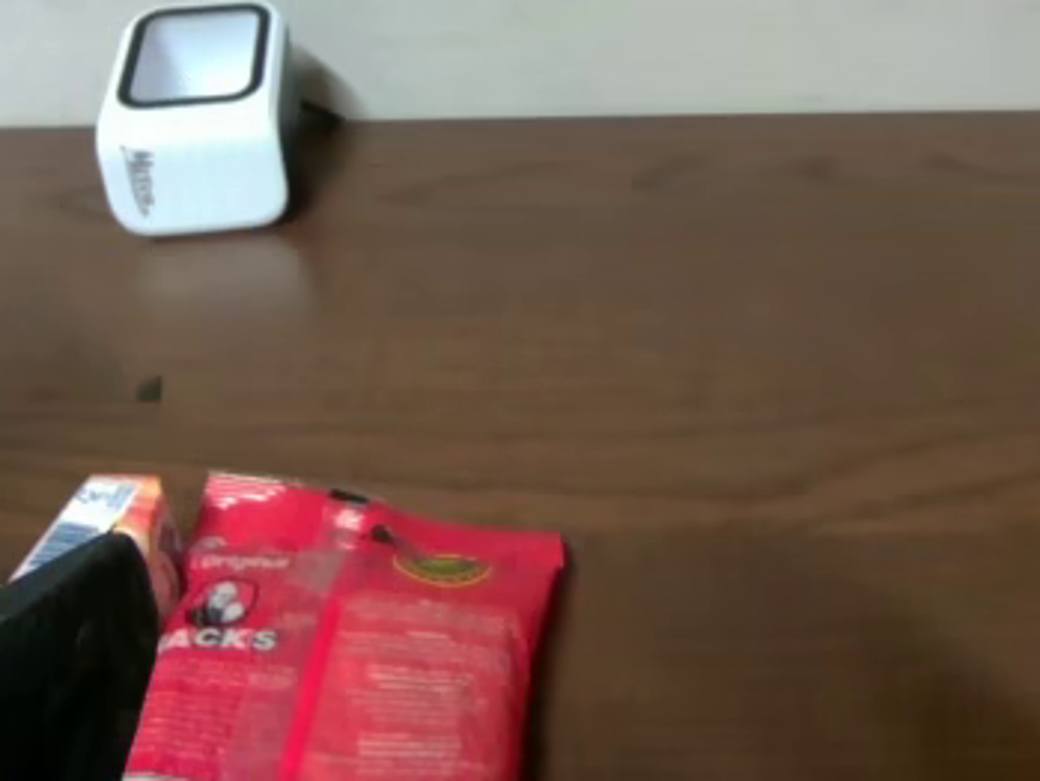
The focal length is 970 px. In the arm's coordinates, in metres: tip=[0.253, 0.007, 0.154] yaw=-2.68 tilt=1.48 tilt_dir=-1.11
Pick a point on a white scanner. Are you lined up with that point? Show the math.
White scanner: at (201, 114)
Spot straight below the gripper: below the picture
Gap right in the picture ≈ -0.213 m
Gap up in the picture ≈ 0.384 m
Picture right, in the arm's axes = (cos(yaw), sin(yaw)) = (cos(-2.68), sin(-2.68)) = (-0.895, -0.445)
Picture up, in the arm's axes = (-sin(yaw), cos(yaw)) = (0.445, -0.895)
Move = gap right · picture right + gap up · picture up = -0.213 · (-0.895, -0.445) + 0.384 · (0.445, -0.895) = (0.362, -0.249) m
Goal = tip + move = (0.253, 0.007) + (0.362, -0.249) = (0.615, -0.242) m
Distance to move = √(0.362² + (-0.249)²) = 0.439 m
Lined up (within 0.02 m)? 0.439 ≥ 0.02, so no
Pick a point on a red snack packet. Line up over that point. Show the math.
Red snack packet: at (359, 639)
Spot straight below the gripper: below the picture
Gap right in the picture ≈ -0.073 m
Gap up in the picture ≈ 0.099 m
Picture right, in the arm's axes = (cos(yaw), sin(yaw)) = (cos(-2.68), sin(-2.68)) = (-0.895, -0.445)
Picture up, in the arm's axes = (-sin(yaw), cos(yaw)) = (0.445, -0.895)
Move = gap right · picture right + gap up · picture up = -0.073 · (-0.895, -0.445) + 0.099 · (0.445, -0.895) = (0.109, -0.056) m
Goal = tip + move = (0.253, 0.007) + (0.109, -0.056) = (0.362, -0.049) m
Distance to move = √(0.109² + (-0.056)²) = 0.123 m
Lined up before moving (within 0.02 m)? 0.123 ≥ 0.02, so no
